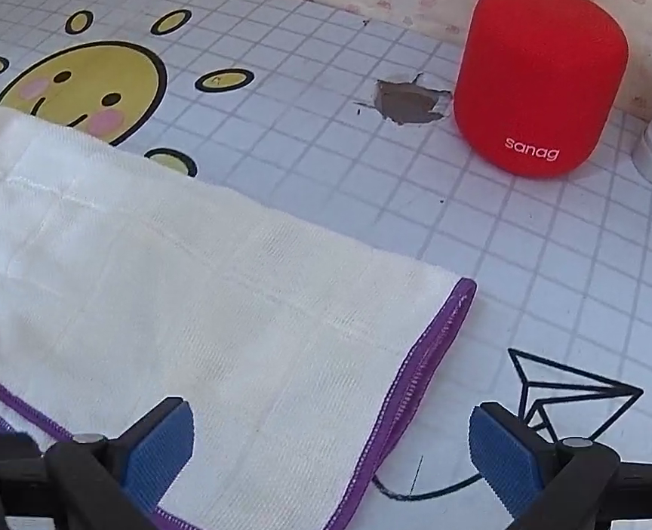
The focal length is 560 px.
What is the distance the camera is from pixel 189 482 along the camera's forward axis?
188mm

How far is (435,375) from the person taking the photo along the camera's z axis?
0.212 m

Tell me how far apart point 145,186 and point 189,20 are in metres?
0.164

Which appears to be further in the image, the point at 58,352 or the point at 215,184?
the point at 215,184

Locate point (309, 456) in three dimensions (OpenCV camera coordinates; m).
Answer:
(-0.006, 0.069, 0.194)

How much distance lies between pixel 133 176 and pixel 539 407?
204 millimetres

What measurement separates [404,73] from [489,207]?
0.105m

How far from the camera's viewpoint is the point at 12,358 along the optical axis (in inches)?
7.99

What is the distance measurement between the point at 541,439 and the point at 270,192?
0.187 m

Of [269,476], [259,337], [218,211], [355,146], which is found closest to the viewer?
[269,476]

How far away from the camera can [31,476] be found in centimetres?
7.8

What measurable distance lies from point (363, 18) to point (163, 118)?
0.151m

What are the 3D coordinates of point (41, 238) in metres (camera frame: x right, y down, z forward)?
(-0.132, -0.013, 0.237)

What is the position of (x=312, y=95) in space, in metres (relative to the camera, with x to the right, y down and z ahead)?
(-0.007, -0.093, 0.301)

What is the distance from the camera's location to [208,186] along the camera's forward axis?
25.3cm

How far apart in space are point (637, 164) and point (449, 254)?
5.14 inches

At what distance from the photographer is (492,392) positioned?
20.7cm

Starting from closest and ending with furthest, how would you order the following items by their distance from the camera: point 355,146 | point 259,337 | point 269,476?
point 269,476 → point 259,337 → point 355,146

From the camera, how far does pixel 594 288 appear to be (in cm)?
23.3

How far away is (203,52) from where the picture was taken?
325 millimetres

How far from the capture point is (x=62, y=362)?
0.202 metres

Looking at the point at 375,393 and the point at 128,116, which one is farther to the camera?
the point at 128,116

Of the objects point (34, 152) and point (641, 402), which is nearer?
point (641, 402)
